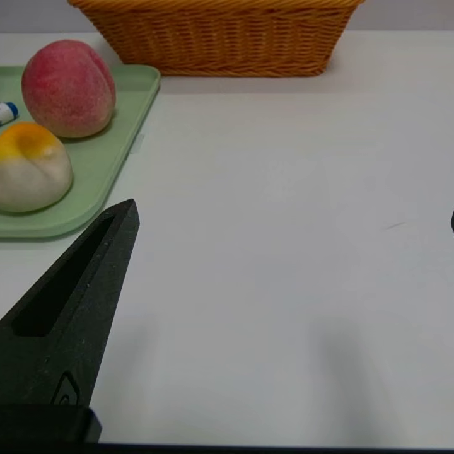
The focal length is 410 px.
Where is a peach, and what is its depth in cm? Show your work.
Pixel: (69, 84)
Opposite edges: (28, 108), (109, 72)
Apparent span = √((109 - 28)² + (108 - 72)²) = 89 px
Real span ≈ 7.1 cm
Depth = focal length × real span / apparent span = 410 × 7.1 / 89 = 32.7 cm
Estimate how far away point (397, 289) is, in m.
0.230
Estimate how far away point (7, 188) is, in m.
0.255
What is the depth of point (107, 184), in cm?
29.0
